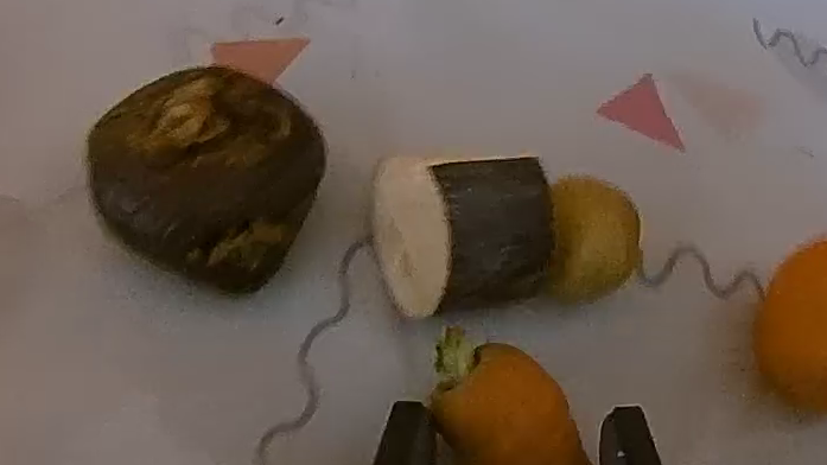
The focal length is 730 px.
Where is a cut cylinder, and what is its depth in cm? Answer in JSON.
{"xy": [463, 233], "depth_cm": 12.2}
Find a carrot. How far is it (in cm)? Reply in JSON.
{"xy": [503, 414], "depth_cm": 11.9}
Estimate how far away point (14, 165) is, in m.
0.129
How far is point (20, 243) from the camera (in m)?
0.122
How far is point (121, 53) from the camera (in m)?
0.153
